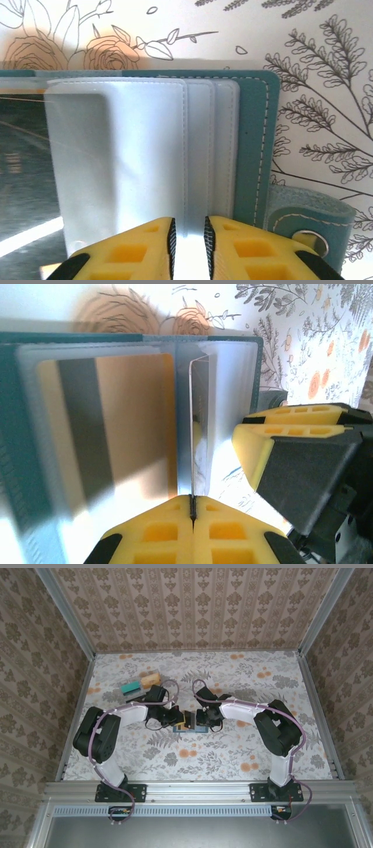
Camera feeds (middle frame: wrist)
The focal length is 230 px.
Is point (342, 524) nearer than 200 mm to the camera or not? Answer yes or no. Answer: Yes.
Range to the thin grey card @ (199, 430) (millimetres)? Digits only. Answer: 131
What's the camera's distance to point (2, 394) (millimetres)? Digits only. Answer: 65
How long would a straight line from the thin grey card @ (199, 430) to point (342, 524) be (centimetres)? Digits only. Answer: 8.8
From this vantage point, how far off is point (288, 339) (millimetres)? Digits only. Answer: 200
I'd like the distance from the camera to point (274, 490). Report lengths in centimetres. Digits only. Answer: 12.6
